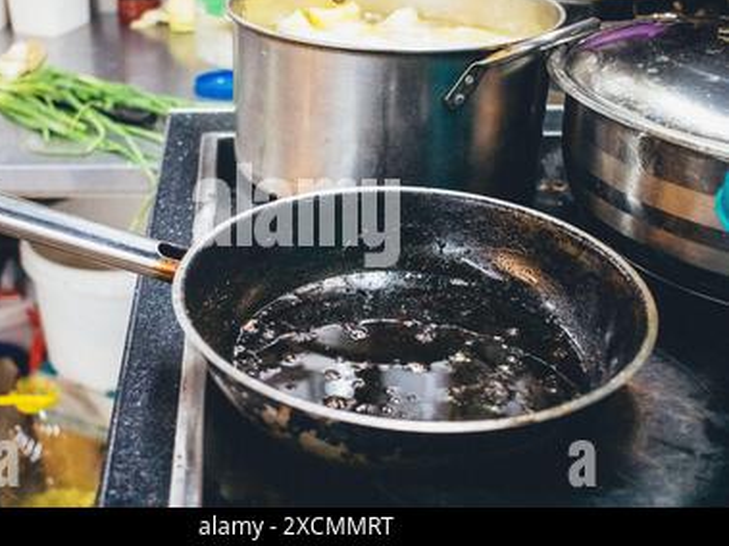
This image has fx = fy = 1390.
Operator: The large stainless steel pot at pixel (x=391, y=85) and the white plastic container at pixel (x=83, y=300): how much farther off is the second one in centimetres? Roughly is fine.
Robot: 63
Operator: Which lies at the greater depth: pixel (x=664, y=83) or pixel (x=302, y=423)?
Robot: pixel (x=664, y=83)
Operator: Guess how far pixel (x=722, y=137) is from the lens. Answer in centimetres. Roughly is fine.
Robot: 92
